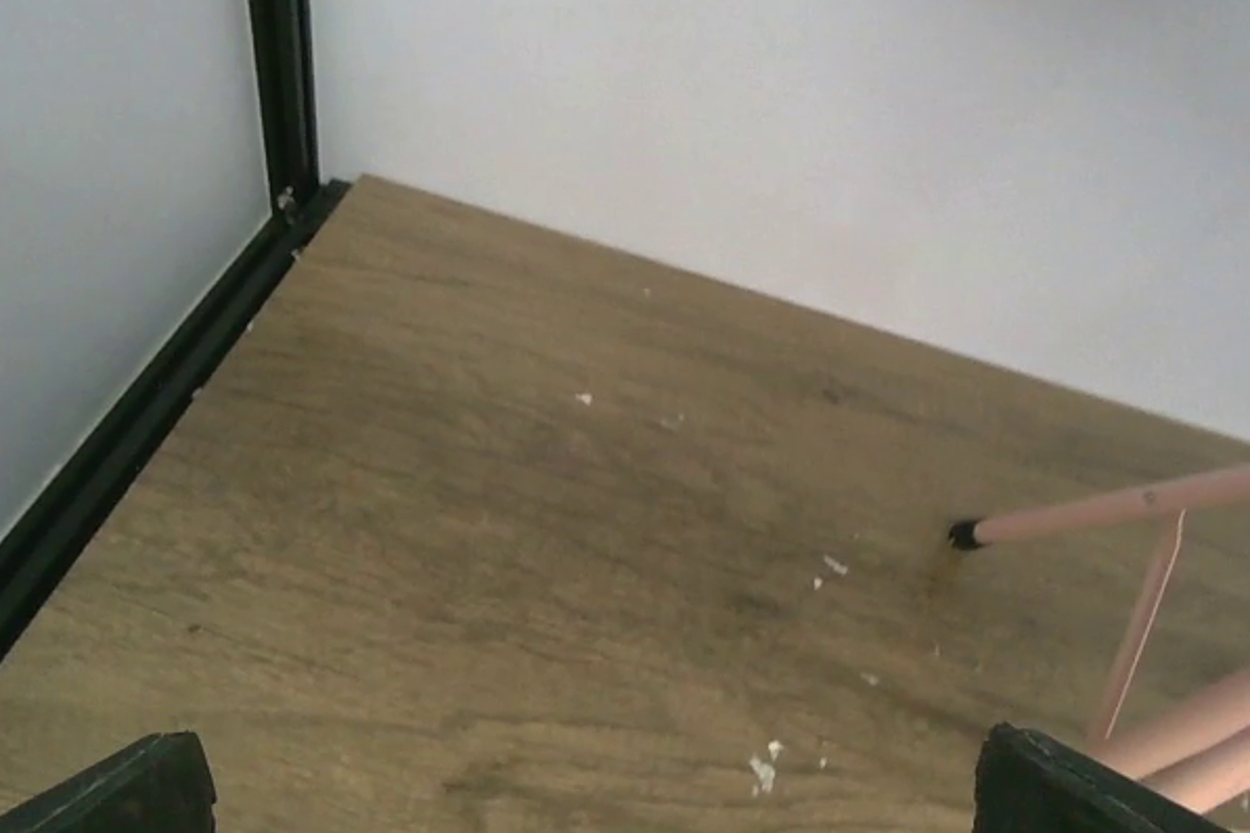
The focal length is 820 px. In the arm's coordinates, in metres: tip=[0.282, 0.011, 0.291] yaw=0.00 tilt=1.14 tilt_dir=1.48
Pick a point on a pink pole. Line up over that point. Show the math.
Pink pole: pixel (1052, 524)
Spot straight below the gripper: below the picture
Error right in the picture ≈ 0.283 m
Error up in the picture ≈ 0.217 m
Picture right, in the arm's axes = (cos(yaw), sin(yaw)) = (cos(0.00), sin(0.00)) = (1.000, 0.000)
Picture up, in the arm's axes = (-sin(yaw), cos(yaw)) = (0.000, 1.000)
Move = error right · picture right + error up · picture up = 0.283 · (1.000, 0.000) + 0.217 · (0.000, 1.000) = (0.283, 0.217) m
Goal = tip + move = (0.282, 0.011) + (0.283, 0.217) = (0.565, 0.228) m
Length of the move = √(0.283² + 0.217²) = 0.357 m
Lined up already (within 0.02 m)? 0.357 ≥ 0.02, so no
